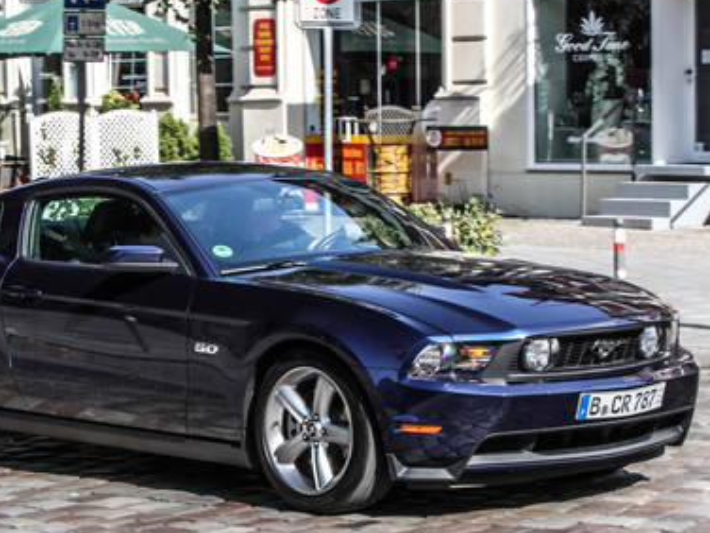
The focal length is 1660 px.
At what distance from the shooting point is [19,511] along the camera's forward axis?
7.49 m

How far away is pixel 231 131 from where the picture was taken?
29.7 metres

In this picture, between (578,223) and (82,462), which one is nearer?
(82,462)

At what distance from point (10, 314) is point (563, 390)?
3002 mm

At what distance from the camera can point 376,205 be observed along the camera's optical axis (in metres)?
8.57

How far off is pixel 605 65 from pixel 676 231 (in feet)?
11.5

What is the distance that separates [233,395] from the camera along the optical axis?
7280 mm

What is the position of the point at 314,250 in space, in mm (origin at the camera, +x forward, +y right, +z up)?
(7805, -191, 75)

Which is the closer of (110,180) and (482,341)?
(482,341)

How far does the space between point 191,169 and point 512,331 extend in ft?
8.04

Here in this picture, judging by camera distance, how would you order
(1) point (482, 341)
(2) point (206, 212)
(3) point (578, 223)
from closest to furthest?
(1) point (482, 341) < (2) point (206, 212) < (3) point (578, 223)

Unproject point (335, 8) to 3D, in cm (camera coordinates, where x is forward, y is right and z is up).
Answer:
(1191, -14, 184)

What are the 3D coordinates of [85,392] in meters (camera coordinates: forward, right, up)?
(7.90, -1.29, -0.60)

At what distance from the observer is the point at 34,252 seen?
8394mm

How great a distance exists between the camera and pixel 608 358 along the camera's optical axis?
7.04 metres

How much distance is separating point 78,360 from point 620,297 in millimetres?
2589

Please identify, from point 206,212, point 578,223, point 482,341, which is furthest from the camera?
point 578,223

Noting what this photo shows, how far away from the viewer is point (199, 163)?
890 centimetres

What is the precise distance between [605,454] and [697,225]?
52.8 feet

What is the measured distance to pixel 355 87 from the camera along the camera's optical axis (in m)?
27.8

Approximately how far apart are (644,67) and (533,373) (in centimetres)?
1781

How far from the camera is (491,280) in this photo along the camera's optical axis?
24.0 feet
